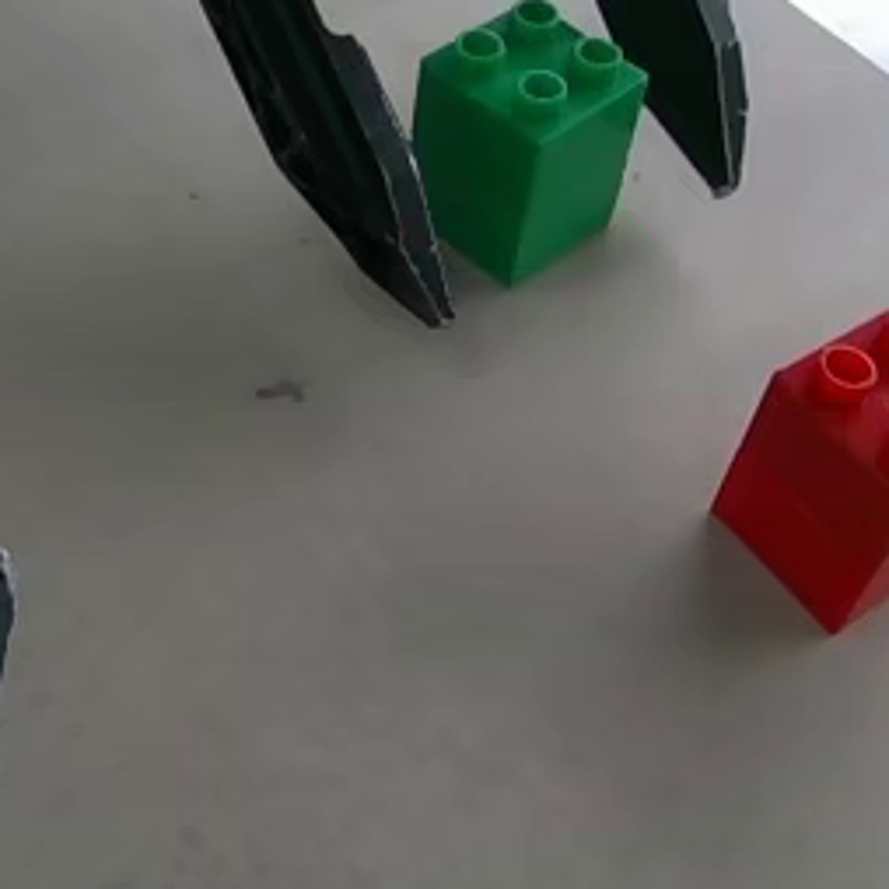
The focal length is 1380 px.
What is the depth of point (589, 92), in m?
0.247
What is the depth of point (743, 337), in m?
0.254
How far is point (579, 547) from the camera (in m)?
0.220
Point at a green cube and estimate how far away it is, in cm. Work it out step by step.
Location: (530, 134)
Edges: (462, 36), (594, 234)
Span in pixels = sqrt((594 - 462)**2 + (234 - 36)**2) = 238 px
True span ~ 4.5 cm
Distance from the camera = focal length * true span / span in pixels = 1380 * 4.5 / 238 = 26.1 cm
